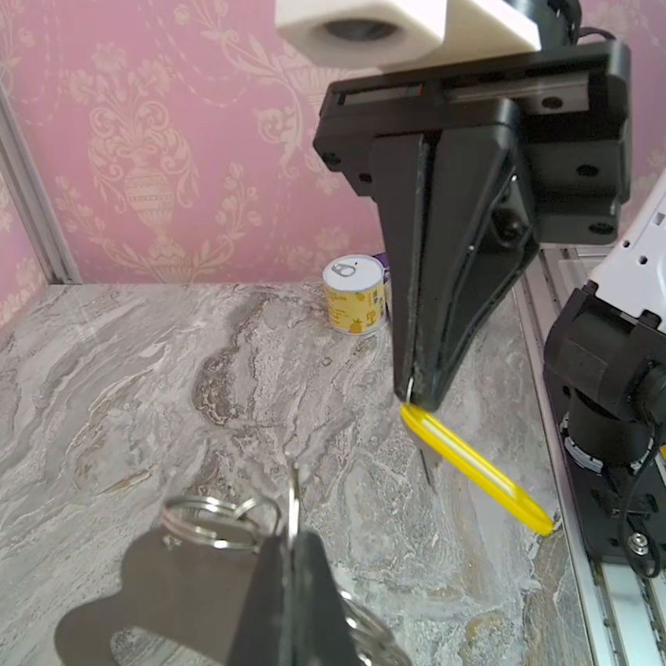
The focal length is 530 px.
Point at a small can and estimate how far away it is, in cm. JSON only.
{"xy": [356, 274], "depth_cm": 65.2}
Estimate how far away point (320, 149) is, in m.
0.196
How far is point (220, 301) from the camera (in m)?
0.758
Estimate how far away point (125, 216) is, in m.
0.859
